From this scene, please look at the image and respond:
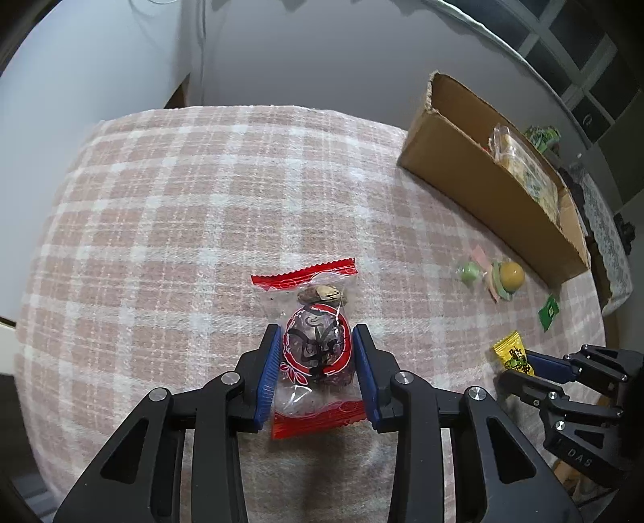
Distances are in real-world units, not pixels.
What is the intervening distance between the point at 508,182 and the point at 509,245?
0.082 m

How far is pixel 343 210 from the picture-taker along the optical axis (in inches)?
6.43

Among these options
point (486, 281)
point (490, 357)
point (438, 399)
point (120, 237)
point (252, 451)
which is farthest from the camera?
point (486, 281)

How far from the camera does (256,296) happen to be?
13.0cm

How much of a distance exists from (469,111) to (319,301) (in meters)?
0.317

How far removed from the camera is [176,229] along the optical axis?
133 millimetres

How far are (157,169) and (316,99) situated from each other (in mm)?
574

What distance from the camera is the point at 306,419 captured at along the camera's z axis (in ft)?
0.328

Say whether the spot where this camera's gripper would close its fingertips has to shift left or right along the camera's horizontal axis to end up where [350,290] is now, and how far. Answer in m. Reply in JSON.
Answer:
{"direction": "right", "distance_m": 0.019}

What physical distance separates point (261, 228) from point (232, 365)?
0.081m

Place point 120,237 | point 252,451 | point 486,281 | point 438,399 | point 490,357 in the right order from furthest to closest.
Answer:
1. point 486,281
2. point 490,357
3. point 120,237
4. point 252,451
5. point 438,399

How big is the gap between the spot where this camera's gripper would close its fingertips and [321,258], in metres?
0.043

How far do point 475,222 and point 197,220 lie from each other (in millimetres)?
230

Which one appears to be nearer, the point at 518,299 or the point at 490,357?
the point at 490,357

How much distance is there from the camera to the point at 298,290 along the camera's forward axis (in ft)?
0.403

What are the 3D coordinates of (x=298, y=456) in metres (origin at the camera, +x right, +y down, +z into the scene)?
(-0.010, 0.098, 0.100)

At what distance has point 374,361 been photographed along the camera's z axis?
0.289ft

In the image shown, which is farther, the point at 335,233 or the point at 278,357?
the point at 335,233

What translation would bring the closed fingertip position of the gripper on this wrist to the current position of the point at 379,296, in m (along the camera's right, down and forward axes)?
(0.038, -0.017, 0.016)

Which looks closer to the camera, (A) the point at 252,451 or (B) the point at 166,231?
(A) the point at 252,451

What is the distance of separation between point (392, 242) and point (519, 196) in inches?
4.82

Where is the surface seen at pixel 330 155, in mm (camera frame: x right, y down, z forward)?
(10, -88, 181)

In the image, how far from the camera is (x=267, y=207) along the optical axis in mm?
152

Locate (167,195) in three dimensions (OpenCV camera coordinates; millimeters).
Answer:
(-101, -48, 139)

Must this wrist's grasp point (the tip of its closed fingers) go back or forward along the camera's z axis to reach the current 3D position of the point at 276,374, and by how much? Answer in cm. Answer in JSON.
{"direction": "back", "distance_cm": 3.4}

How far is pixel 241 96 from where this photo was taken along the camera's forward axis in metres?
0.522

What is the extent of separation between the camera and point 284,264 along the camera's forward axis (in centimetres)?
14.1
